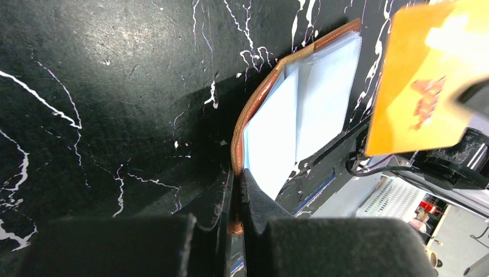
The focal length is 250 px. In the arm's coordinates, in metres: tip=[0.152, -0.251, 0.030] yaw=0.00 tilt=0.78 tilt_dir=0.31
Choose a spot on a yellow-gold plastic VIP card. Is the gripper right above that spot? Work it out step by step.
Yellow-gold plastic VIP card: pixel (437, 57)
Spot straight below the gripper: (218, 156)
Offset right in the image: about 0.071 m
Offset up in the image: about 0.067 m
Image right, in the arm's axes = (cos(yaw), sin(yaw)) = (cos(0.00), sin(0.00)) = (1.000, 0.000)
Image up, in the arm's axes = (-sin(yaw), cos(yaw)) = (0.000, 1.000)
Move = offset right * image right + offset up * image up = 0.071 * (1.000, 0.000) + 0.067 * (0.000, 1.000) = (0.071, 0.067) m
Target = tip + move = (0.152, -0.251) + (0.071, 0.067) = (0.223, -0.184) m
Length of the move = sqrt(0.071^2 + 0.067^2) = 0.098 m
Lined up (within 0.02 m)? 0.098 >= 0.02, so no
